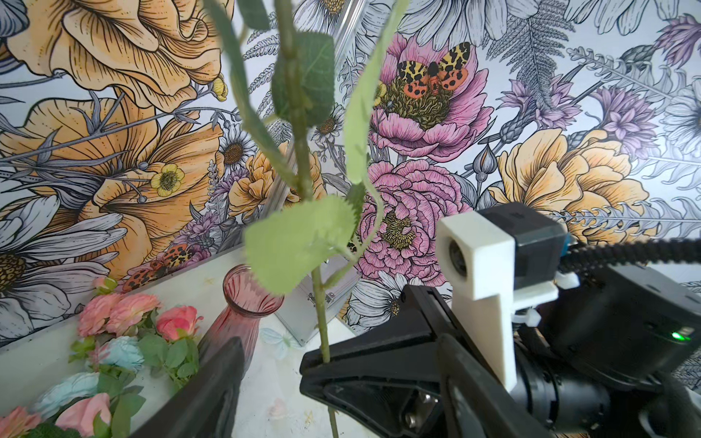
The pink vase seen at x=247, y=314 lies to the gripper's left.
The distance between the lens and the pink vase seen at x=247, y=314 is 368 mm.
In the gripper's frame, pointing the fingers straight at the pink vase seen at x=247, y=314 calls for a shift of 143 mm to the left and 207 mm down.
